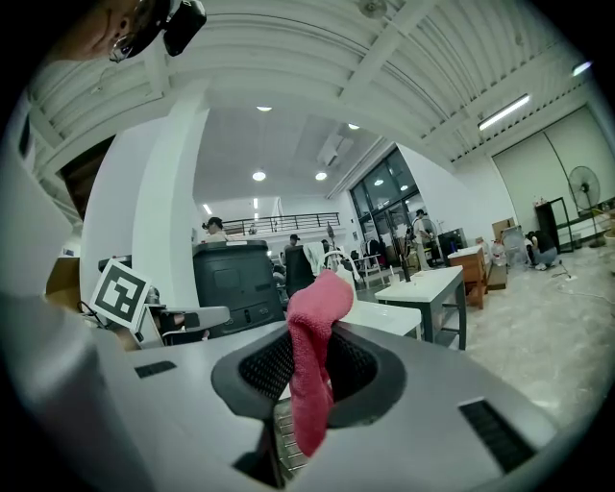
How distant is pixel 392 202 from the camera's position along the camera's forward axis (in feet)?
16.690

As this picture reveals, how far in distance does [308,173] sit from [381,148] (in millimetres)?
3296

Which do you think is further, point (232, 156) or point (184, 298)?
point (232, 156)

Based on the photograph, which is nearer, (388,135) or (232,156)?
(388,135)

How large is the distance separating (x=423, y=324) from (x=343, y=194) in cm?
748.0

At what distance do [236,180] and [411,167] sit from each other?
6583mm

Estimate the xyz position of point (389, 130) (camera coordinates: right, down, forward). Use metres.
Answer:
(1.177, -1.780, 1.646)

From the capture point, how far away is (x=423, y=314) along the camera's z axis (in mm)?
677

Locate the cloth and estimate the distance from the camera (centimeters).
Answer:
[312, 356], 8.5 centimeters

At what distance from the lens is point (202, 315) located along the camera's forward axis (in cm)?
16.9

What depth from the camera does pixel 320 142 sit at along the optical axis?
4770 mm

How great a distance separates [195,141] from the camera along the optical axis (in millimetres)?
743

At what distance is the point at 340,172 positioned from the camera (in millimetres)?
6468

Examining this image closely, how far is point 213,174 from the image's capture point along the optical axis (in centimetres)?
463.4

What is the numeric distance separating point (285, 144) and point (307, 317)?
19.420ft

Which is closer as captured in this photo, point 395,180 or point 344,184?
point 395,180

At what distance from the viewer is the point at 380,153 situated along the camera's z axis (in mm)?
4739

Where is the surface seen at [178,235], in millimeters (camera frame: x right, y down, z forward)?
(-646, -66, 562)
